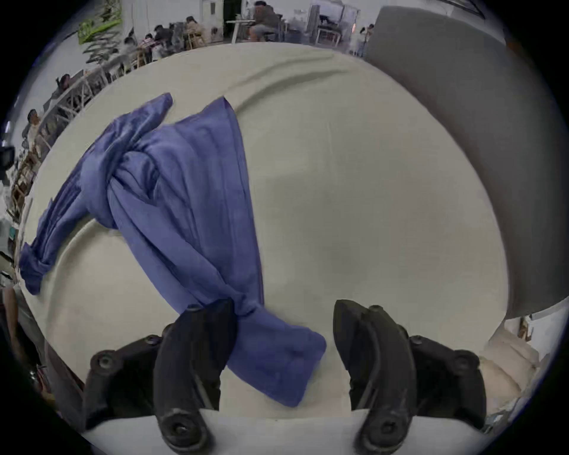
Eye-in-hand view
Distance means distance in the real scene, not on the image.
Quick check: how far is the spot at <424, 153> from the spot at <404, 103>?
220mm.
Which one is farther, camera-wise: the spot at <281, 116> or the spot at <374, 183>?
The spot at <281, 116>.
Could you estimate how far the spot at <270, 124> is from the camera?
191mm.
From the camera, how far is the spot at <404, 103>?
288mm.
From where this photo was taken, how far away is the spot at <424, 153>?
214mm.
distance camera the spot at <411, 128>
241mm.
